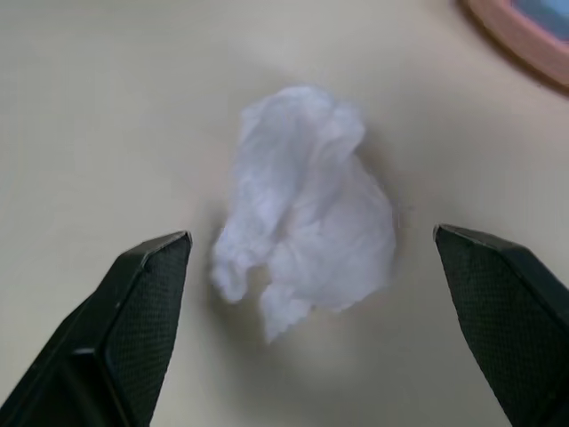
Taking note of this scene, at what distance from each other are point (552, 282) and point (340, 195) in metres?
0.060

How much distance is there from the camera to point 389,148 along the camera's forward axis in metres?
0.129

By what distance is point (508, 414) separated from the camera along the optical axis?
68 millimetres

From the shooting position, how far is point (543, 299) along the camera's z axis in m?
0.060

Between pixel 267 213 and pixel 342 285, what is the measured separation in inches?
1.23

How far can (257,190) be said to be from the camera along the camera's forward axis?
104 millimetres

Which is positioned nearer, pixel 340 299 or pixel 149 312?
pixel 149 312

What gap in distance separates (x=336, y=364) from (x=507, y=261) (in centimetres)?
5.9

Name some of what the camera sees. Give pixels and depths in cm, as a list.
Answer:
- crumpled white tissue (307,236): 10.7 cm

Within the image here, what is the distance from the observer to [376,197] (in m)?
0.114

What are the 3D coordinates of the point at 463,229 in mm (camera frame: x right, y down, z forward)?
(48, 5, 93)

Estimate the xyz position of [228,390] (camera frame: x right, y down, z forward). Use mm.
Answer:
(-16, 52, 101)

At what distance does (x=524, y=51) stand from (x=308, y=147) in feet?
0.316

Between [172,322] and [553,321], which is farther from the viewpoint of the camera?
[172,322]

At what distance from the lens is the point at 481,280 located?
0.077 metres

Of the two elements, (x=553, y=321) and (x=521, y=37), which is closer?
(x=553, y=321)

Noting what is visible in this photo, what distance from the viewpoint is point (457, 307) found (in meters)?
0.088

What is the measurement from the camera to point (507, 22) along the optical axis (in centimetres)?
13.1
